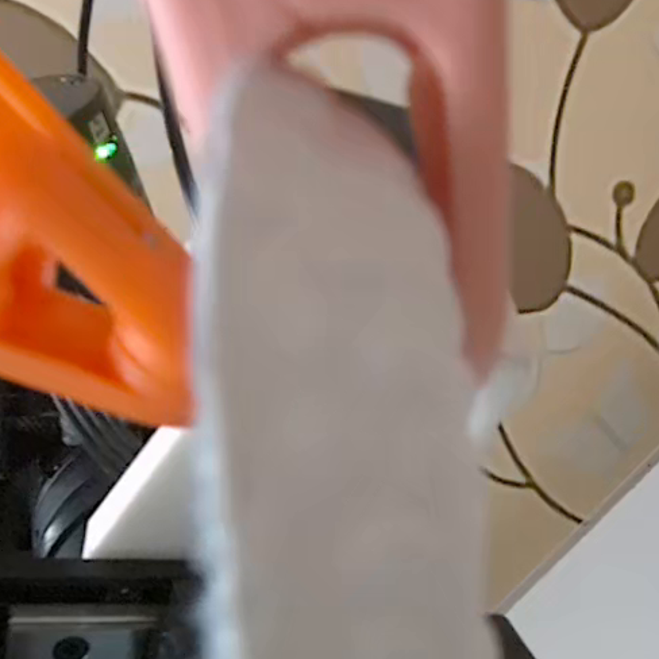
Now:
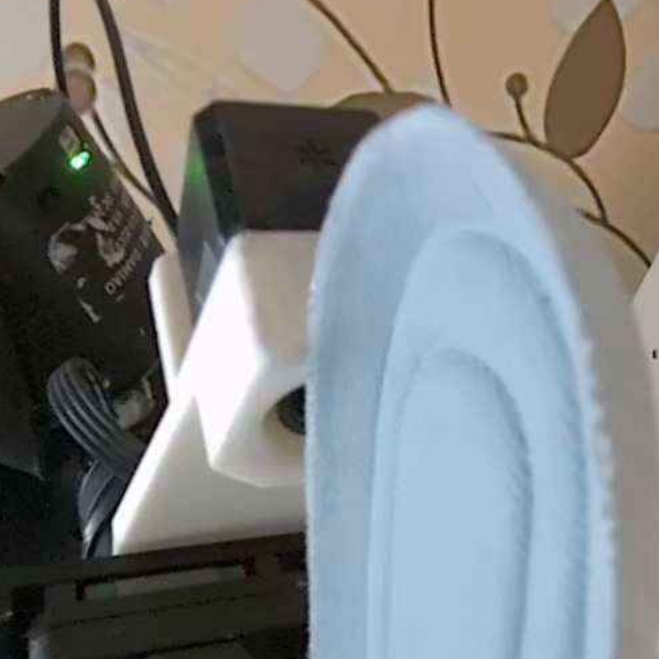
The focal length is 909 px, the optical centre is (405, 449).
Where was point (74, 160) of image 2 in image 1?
moved
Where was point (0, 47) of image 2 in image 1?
out of view
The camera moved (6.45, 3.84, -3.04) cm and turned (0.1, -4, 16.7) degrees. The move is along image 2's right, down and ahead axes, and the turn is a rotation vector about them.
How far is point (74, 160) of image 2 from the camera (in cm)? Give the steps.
Match in image 1: it moved, so can't triangulate
Depth by eye ≈ 21.5 cm
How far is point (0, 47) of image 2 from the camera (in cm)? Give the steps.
Match in image 1: out of view, so can't triangulate
Depth by eye ≈ 60.4 cm
